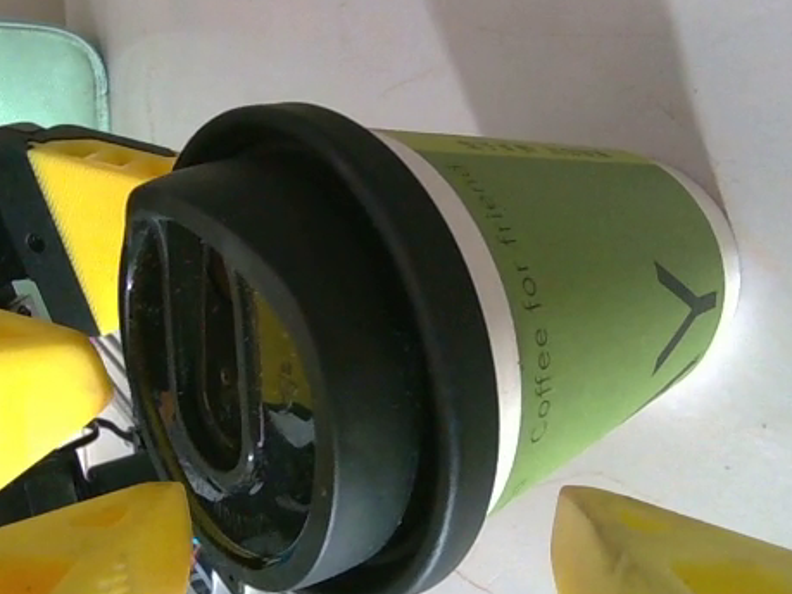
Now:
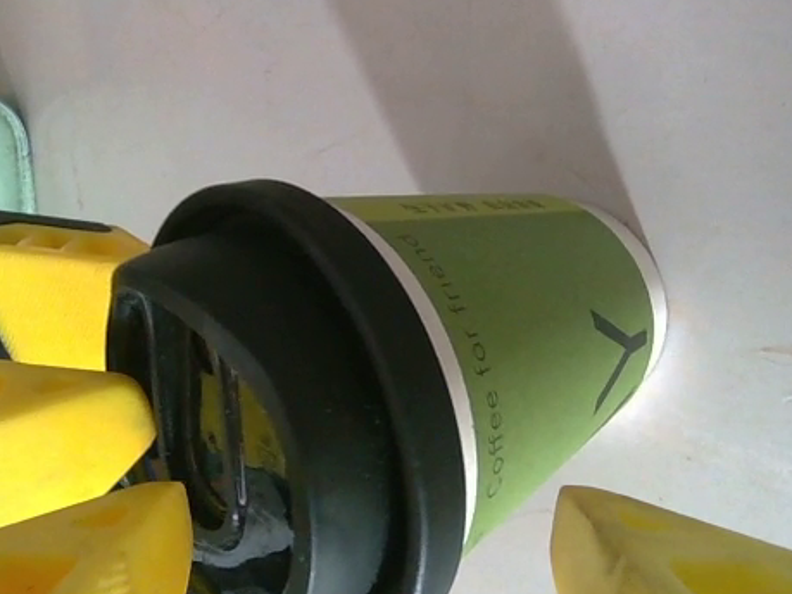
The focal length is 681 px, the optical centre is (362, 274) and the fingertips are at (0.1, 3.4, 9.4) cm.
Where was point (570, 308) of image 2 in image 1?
[632, 256]
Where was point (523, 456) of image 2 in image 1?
[572, 404]
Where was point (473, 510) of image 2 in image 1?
[513, 453]
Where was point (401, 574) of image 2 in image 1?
[428, 513]
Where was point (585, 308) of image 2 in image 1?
[649, 259]
